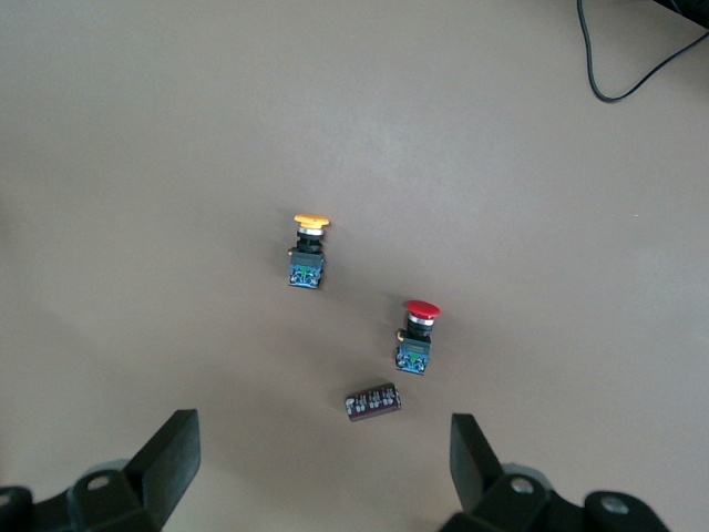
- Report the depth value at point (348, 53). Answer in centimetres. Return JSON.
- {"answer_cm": 46.9}
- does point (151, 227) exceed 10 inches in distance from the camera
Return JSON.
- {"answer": true}
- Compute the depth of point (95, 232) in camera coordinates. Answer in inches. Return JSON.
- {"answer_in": 20.3}
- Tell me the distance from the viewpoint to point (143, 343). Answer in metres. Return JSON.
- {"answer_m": 0.531}
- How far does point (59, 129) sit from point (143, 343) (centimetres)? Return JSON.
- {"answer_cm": 27.3}
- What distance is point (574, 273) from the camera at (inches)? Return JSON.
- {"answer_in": 19.1}
